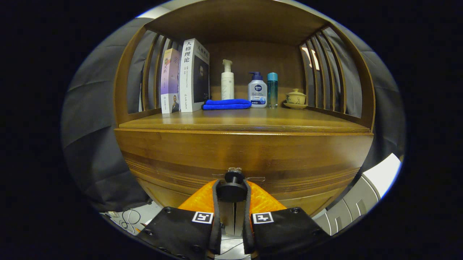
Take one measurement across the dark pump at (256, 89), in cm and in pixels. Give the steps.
Actual size ≈ 6.0 cm
Edges: (247, 89), (267, 89)
Size in the image = 267 - 247 = 20 px
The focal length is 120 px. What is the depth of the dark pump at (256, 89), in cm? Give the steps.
Depth = focal length × actual size / size in the image = 120 × 6.0 / 20 = 36.0 cm
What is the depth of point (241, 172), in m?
0.148
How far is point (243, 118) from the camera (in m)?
0.180
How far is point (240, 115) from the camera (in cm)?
21.5
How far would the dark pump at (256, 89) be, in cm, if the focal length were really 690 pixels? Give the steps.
Depth = focal length × actual size / size in the image = 690 × 6.0 / 20 = 207.0 cm
